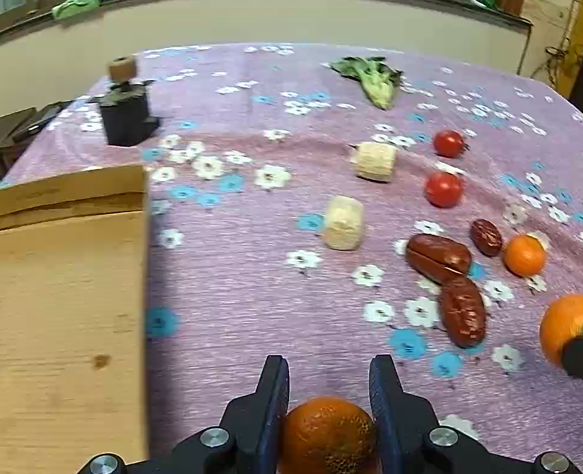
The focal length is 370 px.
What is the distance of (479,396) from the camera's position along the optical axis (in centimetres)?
17.2

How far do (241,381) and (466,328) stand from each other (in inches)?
5.02

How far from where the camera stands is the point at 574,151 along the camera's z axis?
0.42 meters

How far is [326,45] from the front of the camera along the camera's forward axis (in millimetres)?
675

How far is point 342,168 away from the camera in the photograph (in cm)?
32.7

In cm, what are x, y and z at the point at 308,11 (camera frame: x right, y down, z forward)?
(4.2, -80.1, 115.5)

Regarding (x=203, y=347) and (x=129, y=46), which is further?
(x=129, y=46)

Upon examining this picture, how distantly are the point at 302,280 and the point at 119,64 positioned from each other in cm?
29.3

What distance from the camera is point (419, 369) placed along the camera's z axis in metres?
0.19

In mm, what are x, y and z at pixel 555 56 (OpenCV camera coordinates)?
(1074, -801, 1148)

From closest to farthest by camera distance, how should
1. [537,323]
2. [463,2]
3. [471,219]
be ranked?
[537,323]
[471,219]
[463,2]

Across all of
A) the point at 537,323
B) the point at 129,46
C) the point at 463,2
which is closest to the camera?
the point at 537,323

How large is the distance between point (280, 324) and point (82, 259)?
15.0 cm

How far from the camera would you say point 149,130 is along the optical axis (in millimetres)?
371

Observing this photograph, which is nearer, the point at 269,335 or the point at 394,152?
the point at 269,335

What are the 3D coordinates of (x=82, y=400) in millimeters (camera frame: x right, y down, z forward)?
(-114, 83, 163)

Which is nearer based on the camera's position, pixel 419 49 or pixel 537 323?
pixel 537 323

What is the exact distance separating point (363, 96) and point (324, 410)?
1.503 ft

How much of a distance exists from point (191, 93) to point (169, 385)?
16.00 inches

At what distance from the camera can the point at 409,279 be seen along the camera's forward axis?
0.24m

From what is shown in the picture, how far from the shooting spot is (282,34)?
1.21 meters

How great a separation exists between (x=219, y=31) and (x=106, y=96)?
1.03 metres

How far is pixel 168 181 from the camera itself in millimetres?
314
